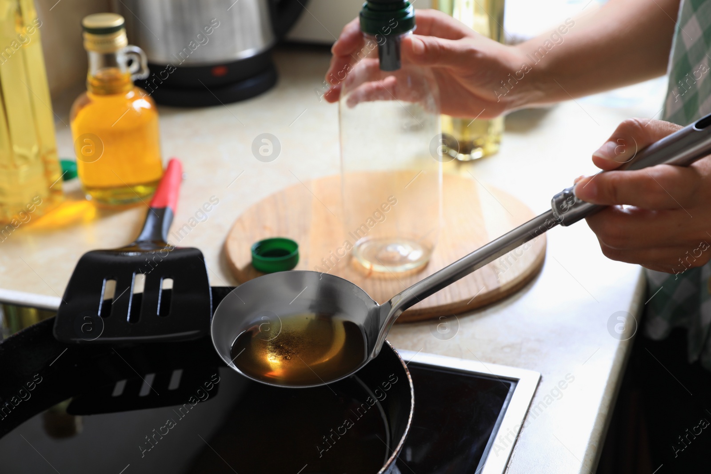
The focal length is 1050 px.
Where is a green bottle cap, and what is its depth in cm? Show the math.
Pixel: (274, 255)
Edges: (252, 257), (298, 252)
Span in pixels = √((298 - 252)² + (257 - 252)²) = 46 px
Actual span ≈ 3.8 cm
Distance = focal length · actual span / span in pixels = 1050 · 3.8 / 46 = 86.7 cm
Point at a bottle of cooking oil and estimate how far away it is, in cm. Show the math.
Pixel: (114, 118)
Edges: (106, 13), (121, 203)
Span in pixels = √((121 - 106)² + (203 - 13)²) = 191 px
Actual span ≈ 17.0 cm
Distance = focal length · actual span / span in pixels = 1050 · 17.0 / 191 = 93.5 cm
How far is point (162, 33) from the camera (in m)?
1.118
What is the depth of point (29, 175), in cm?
92.1
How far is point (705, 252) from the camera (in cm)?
74.7
